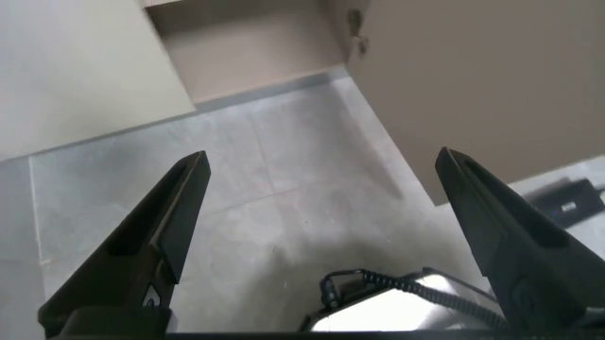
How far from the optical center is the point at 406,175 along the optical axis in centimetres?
82.9

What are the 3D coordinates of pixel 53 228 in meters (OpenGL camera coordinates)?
(-0.581, -0.132, -0.716)

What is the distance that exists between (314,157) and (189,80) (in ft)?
1.188

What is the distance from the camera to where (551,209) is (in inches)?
31.32

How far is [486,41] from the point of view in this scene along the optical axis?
1.374 ft

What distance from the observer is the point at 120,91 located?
1.815ft

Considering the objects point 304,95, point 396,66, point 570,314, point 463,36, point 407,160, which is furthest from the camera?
point 304,95

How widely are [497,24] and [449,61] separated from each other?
0.099 meters

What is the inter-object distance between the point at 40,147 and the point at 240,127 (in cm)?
43.2

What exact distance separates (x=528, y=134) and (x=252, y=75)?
569 mm

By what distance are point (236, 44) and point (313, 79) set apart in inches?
8.41

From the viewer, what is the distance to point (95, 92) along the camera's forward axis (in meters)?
0.533

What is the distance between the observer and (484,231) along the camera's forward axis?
0.102m

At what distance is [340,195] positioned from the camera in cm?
79.8

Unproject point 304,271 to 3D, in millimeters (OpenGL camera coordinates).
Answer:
(10, -235, -730)

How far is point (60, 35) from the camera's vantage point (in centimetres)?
40.9

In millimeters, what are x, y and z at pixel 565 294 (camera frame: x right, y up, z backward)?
(62, -29, -71)

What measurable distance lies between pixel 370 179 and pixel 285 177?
0.225m

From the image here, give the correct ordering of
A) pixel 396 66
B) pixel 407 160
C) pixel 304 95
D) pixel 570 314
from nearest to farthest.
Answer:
pixel 570 314 → pixel 396 66 → pixel 407 160 → pixel 304 95

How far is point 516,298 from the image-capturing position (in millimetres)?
88

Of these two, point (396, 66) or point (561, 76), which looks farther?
point (396, 66)

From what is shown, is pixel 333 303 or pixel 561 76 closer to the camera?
pixel 561 76

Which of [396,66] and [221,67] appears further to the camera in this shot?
[221,67]
